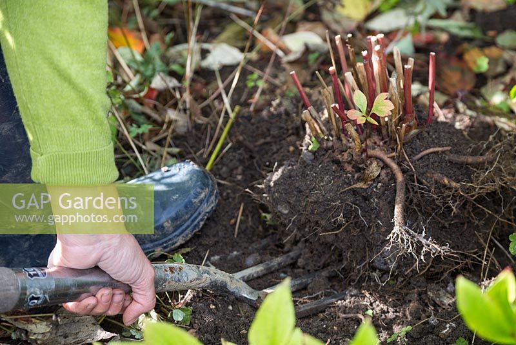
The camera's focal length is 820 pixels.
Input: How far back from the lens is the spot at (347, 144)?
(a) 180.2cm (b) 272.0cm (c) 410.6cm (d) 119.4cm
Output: (d) 119.4cm
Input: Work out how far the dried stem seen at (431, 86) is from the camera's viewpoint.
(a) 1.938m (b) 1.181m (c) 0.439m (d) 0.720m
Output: (b) 1.181m
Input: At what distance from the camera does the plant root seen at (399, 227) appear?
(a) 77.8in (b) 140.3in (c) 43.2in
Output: (c) 43.2in
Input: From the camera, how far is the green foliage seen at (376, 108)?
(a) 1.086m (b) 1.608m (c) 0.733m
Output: (a) 1.086m
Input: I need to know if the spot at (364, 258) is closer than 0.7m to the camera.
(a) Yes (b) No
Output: (b) No
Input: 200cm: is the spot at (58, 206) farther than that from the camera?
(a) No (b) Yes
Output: (a) No
